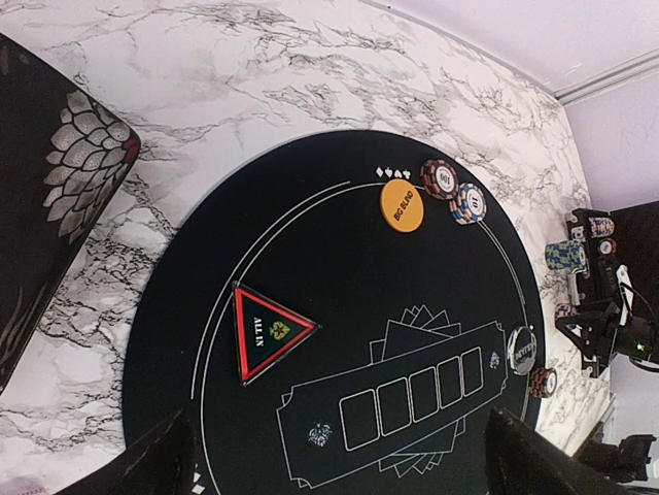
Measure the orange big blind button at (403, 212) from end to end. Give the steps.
Real size ~ 4.8 cm
Endpoints: (395, 180), (408, 232)
Apparent size = sqrt((408 - 395)**2 + (232 - 180)**2) = 54 px
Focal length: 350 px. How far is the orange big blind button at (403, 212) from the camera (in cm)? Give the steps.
Distance from the camera = focal length * real size / apparent size = 350 * 4.8 / 54 = 31.1 cm
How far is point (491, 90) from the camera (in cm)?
44.9
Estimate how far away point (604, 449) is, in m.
0.463
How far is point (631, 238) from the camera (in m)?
0.544
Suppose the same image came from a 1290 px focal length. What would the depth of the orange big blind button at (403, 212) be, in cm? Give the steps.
Distance from the camera = focal length * real size / apparent size = 1290 * 4.8 / 54 = 114.7 cm
